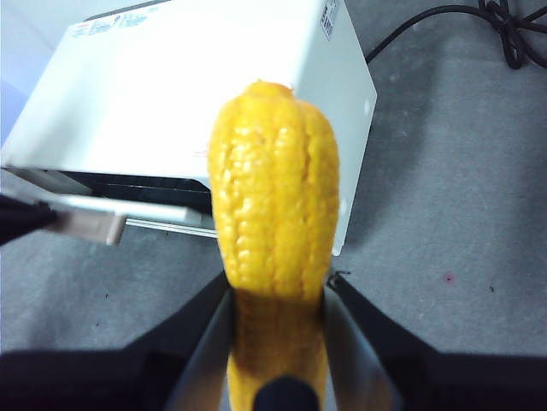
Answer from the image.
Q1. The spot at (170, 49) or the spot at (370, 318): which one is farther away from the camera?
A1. spot at (170, 49)

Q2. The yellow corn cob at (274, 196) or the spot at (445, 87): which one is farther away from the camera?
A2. spot at (445, 87)

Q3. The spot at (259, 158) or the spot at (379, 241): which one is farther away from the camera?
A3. spot at (379, 241)

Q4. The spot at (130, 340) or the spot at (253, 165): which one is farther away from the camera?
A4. spot at (130, 340)

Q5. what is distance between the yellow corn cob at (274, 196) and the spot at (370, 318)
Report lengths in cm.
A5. 3.9

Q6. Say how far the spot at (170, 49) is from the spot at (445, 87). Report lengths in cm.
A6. 31.6

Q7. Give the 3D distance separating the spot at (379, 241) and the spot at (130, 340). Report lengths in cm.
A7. 34.4

